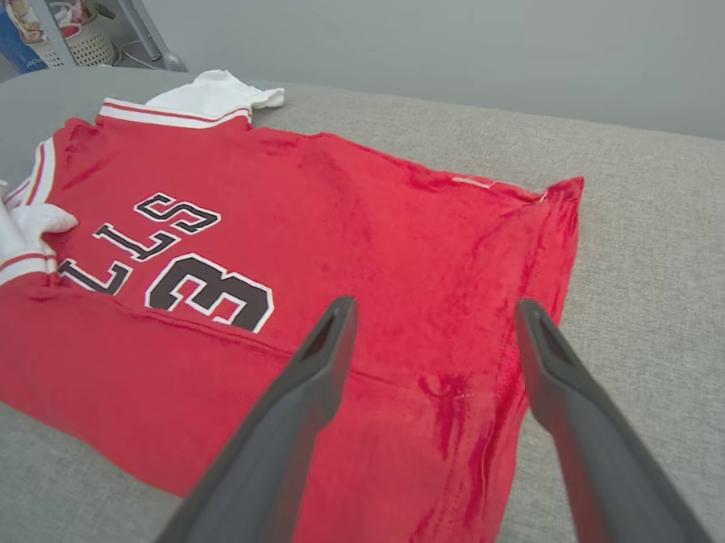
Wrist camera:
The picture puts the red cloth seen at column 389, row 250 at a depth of 0.244 meters.
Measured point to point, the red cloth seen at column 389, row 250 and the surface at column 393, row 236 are 0.011 meters apart.
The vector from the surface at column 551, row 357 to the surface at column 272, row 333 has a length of 0.172 meters.
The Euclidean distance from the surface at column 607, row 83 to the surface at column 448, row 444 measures 0.482 meters.
